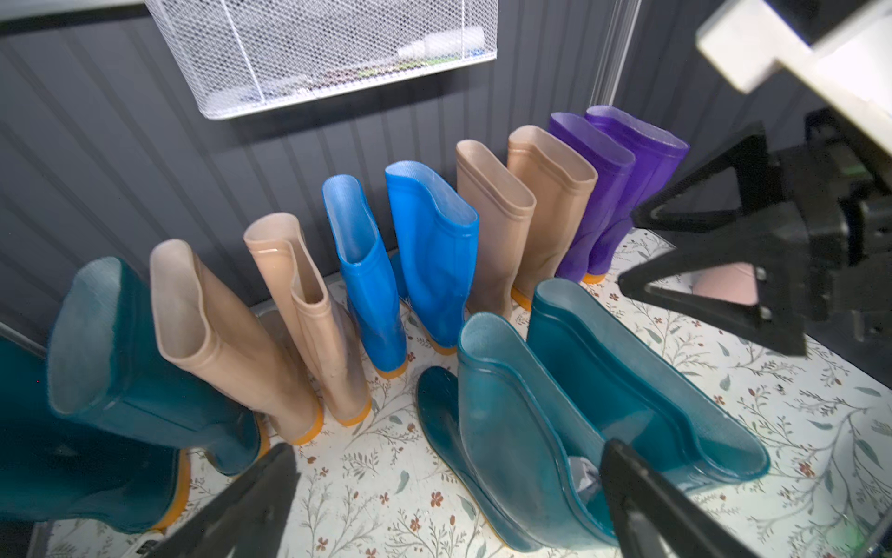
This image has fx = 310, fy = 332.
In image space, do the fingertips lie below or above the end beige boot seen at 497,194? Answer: below
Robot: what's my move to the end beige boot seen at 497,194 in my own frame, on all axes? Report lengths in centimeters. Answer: 6 cm right, 0 cm up, 31 cm forward
